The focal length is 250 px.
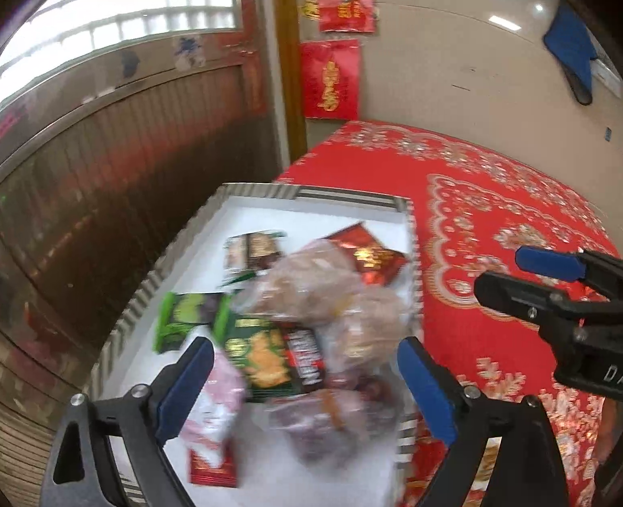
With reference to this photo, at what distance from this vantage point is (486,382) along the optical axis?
14.1cm

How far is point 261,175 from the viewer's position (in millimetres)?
703

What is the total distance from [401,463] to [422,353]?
69mm

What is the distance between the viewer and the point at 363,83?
0.581 metres

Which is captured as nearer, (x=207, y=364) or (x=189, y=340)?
(x=207, y=364)

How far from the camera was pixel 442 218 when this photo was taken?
288 mm

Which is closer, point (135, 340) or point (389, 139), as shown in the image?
point (135, 340)

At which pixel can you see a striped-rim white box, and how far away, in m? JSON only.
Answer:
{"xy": [309, 192], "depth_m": 0.280}

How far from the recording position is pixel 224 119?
1.610 feet

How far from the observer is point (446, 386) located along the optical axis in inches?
2.70

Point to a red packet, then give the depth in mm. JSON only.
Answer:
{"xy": [369, 251], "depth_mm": 208}

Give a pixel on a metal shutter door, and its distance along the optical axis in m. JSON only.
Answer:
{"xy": [127, 174], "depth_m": 0.316}

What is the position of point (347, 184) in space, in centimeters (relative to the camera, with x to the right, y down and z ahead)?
(5.2, -10.1, 34.7)

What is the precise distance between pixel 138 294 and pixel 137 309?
0.044 ft

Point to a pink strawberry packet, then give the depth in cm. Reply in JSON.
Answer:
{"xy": [216, 400], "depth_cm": 12.1}

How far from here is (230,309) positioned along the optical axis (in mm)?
188

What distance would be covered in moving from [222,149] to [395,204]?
0.438 m

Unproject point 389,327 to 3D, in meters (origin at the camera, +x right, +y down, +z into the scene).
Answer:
(0.047, 0.044, 0.139)

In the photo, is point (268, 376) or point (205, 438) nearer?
point (205, 438)

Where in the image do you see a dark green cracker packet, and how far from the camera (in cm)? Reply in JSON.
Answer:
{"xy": [264, 356], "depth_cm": 16.2}

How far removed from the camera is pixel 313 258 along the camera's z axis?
16.3 centimetres

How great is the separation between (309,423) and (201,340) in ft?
0.235
